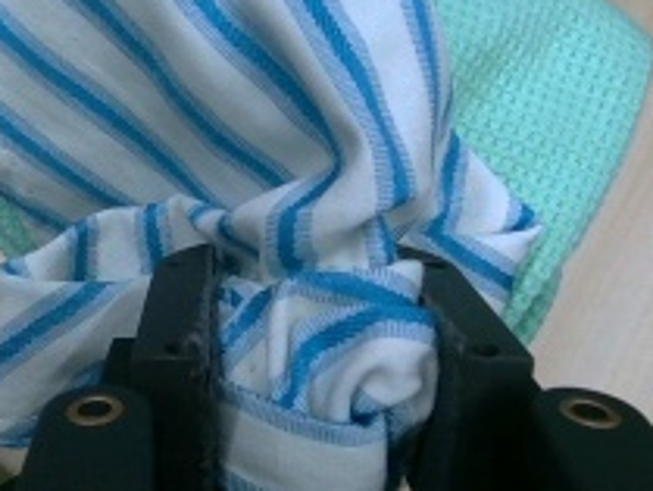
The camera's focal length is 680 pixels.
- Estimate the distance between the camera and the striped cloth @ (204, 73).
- Approx. 9.7 centimetres.
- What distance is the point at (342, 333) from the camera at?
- Approx. 8.5 centimetres.
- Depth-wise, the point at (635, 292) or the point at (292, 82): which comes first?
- The point at (292, 82).
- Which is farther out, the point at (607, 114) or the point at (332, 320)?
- The point at (607, 114).
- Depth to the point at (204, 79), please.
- Approx. 9.7 centimetres.
